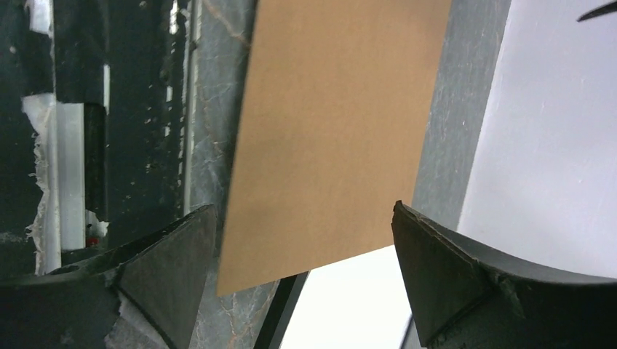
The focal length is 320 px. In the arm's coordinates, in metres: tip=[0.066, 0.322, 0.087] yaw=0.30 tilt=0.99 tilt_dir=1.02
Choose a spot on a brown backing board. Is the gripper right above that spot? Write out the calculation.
Brown backing board: pixel (345, 54)
Where the gripper would land: (210, 177)
Error right in the picture ~ 0.124 m
Error up in the picture ~ 0.078 m
Picture right, in the arm's axes = (cos(yaw), sin(yaw)) = (cos(0.30), sin(0.30)) = (0.955, 0.296)
Picture up, in the arm's axes = (-sin(yaw), cos(yaw)) = (-0.296, 0.955)
Move = error right * picture right + error up * picture up = 0.124 * (0.955, 0.296) + 0.078 * (-0.296, 0.955) = (0.095, 0.111) m
Goal = tip + move = (0.066, 0.322) + (0.095, 0.111) = (0.161, 0.433) m
Distance to move = sqrt(0.095**2 + 0.111**2) = 0.146 m
Lined up (within 0.02 m)? 0.146 >= 0.02, so no
